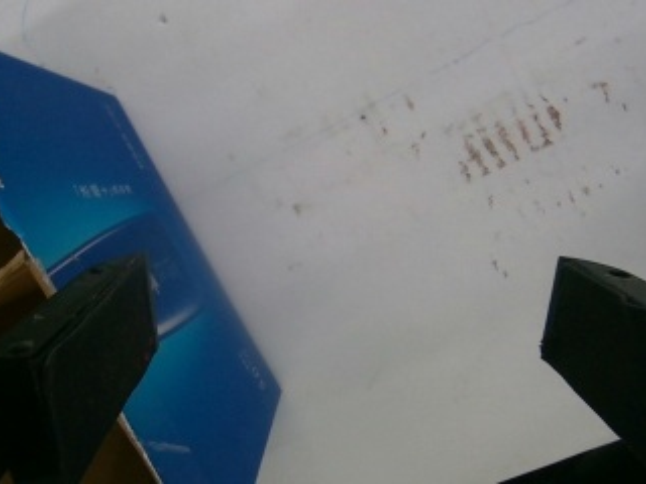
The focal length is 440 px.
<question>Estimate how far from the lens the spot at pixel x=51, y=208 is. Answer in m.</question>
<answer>0.174 metres</answer>
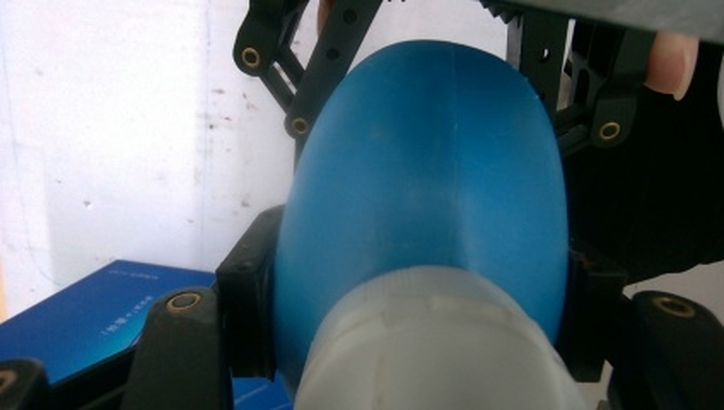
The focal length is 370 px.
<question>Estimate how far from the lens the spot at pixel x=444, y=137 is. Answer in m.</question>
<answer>0.067 metres</answer>
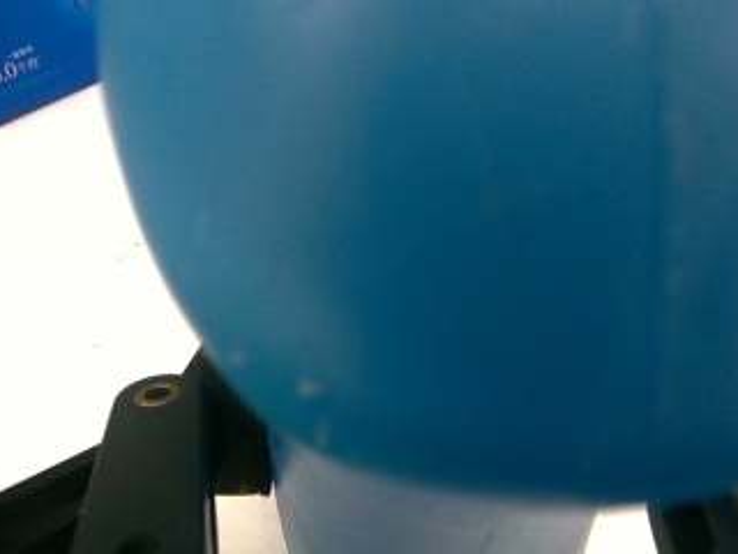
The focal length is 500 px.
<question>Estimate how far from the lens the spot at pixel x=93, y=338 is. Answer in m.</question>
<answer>0.229 metres</answer>
